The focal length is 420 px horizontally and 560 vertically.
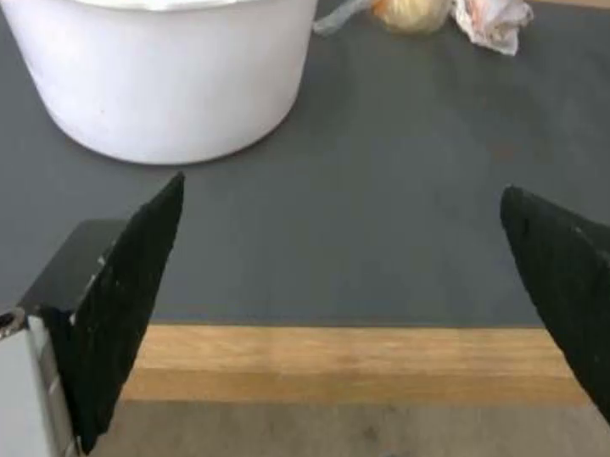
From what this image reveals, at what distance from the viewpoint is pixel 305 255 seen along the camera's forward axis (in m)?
0.228

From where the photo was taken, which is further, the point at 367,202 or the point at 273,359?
the point at 367,202

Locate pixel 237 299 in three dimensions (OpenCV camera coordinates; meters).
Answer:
(-0.033, 0.027, 0.208)

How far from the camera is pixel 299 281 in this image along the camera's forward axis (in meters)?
0.218

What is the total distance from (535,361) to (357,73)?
222 millimetres

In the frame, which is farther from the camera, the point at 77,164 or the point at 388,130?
the point at 388,130

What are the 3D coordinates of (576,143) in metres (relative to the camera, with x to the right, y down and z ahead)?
(0.220, -0.051, 0.325)

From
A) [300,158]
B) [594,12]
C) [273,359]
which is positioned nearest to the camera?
[273,359]

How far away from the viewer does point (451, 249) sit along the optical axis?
243mm

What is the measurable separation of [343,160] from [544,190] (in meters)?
0.143

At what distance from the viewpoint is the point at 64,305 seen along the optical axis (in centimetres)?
7.7

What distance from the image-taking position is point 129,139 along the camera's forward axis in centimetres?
24.5

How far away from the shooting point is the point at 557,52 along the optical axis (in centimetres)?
42.7

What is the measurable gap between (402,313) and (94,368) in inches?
6.32

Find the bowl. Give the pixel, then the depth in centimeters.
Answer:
(148, 20), 19.6 centimeters

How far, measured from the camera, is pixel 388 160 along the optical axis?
0.285 meters

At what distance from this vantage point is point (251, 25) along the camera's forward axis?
0.214 m

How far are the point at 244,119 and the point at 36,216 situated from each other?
0.401ft
